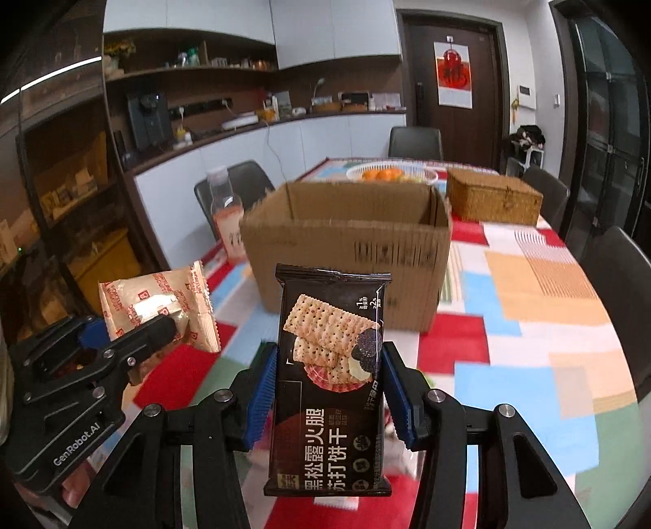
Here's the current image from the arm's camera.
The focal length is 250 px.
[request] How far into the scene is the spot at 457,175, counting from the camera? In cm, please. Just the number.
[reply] 54.4
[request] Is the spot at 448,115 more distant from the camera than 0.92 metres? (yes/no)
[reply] Yes
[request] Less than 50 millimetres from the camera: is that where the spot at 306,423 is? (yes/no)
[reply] No
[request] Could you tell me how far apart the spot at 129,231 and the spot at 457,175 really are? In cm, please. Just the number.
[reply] 130.5
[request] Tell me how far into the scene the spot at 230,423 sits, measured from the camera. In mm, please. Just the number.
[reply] 65
